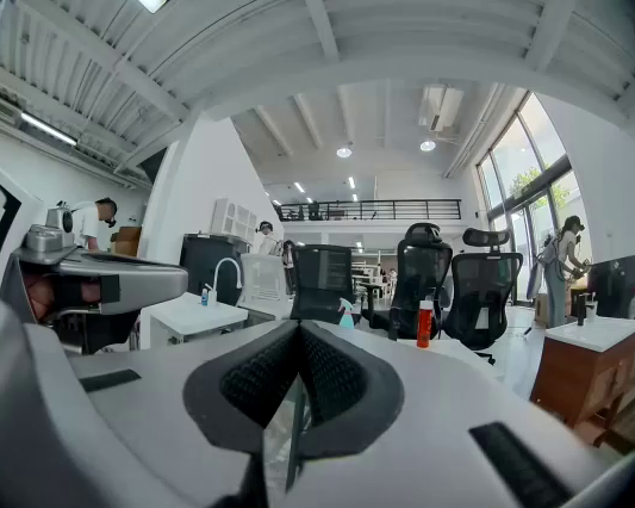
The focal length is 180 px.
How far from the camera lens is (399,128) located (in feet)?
14.95

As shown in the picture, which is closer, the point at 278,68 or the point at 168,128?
the point at 278,68

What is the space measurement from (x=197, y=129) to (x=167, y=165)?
0.94m

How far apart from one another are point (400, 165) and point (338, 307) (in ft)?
19.80

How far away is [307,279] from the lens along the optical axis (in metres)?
1.39

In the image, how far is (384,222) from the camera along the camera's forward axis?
551.2 centimetres

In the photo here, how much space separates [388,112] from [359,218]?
331.2 cm

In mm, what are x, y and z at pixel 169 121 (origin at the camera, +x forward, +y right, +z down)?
(1504, -1908, -1701)

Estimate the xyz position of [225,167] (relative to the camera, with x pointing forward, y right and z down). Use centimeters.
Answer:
(284.2, -169.7, -159.2)

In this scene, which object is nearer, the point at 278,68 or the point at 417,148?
the point at 278,68

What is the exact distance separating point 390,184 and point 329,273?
565.7 centimetres

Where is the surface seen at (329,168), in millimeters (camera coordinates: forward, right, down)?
(6186, 481, -3127)

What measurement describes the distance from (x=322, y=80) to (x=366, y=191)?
537.0 cm

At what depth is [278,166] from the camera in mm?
6724

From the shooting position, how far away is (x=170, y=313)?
77.7 cm

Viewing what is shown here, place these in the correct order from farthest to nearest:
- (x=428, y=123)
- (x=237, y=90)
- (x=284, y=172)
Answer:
(x=284, y=172), (x=428, y=123), (x=237, y=90)

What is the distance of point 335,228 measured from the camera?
19.168 feet

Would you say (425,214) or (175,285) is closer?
(175,285)

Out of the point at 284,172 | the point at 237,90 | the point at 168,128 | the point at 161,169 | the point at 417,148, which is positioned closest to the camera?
the point at 237,90

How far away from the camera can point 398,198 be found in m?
5.71

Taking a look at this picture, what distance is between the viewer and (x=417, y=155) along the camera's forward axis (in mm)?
5252

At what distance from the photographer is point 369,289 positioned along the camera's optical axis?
4.572ft

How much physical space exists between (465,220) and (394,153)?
322.2 cm
